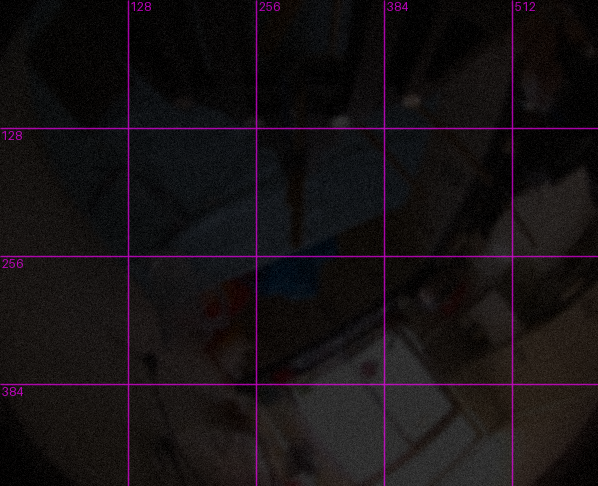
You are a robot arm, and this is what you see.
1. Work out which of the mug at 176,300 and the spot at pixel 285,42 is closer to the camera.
the spot at pixel 285,42
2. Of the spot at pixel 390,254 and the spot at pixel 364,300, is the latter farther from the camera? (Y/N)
N
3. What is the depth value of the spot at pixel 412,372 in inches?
around 60.1 inches
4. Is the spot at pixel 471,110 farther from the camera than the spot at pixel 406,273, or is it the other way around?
the spot at pixel 406,273
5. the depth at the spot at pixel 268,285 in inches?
around 27.1 inches
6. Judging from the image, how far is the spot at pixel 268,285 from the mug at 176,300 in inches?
around 16.3 inches
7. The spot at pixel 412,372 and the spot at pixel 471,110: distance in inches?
around 77.3 inches
